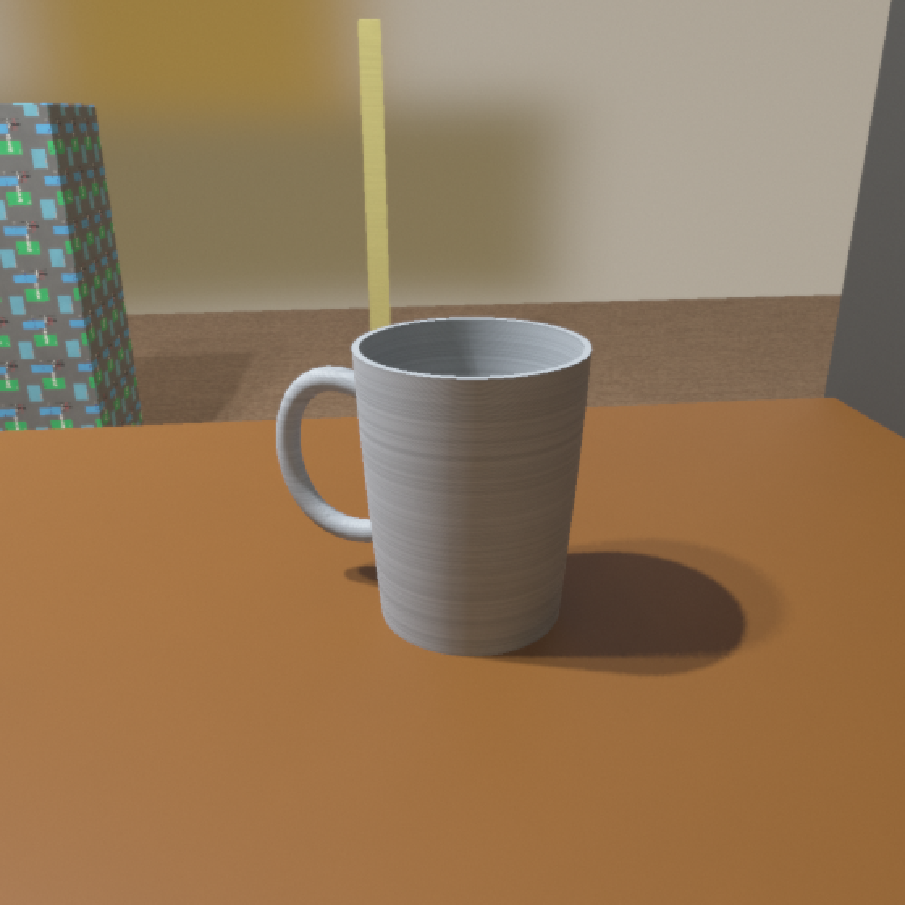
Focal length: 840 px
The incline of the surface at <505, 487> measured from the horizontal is 86 deg.
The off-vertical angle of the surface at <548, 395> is 2 deg.
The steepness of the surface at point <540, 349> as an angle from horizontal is 88 deg.
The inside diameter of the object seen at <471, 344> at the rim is 8.2 cm.
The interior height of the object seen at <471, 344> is 10.3 cm.
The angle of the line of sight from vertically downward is 68 deg.
